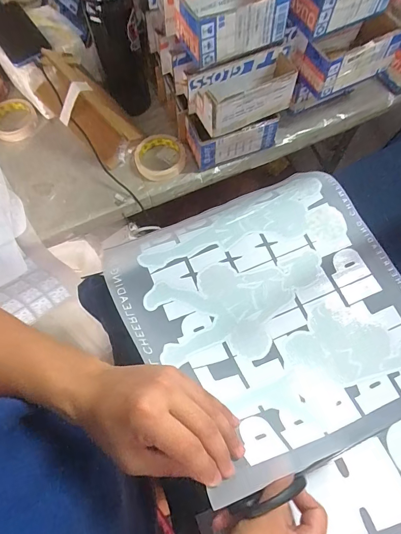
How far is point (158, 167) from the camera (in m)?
0.656
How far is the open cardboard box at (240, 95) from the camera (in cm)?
57.1
